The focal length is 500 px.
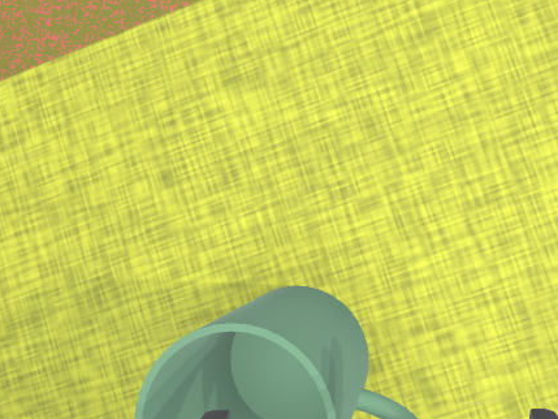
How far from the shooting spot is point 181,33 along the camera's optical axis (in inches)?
11.58

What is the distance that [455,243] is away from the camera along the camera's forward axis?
0.812ft

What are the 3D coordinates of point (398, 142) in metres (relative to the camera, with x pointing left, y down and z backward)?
(-0.064, -0.036, -0.256)

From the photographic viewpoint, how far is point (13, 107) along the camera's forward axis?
1.072 feet

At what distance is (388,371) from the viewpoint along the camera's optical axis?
260 millimetres

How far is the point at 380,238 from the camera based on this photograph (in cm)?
26.0

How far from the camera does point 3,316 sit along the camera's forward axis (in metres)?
0.33

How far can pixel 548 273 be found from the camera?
23.3cm

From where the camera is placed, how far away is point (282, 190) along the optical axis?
0.907 feet
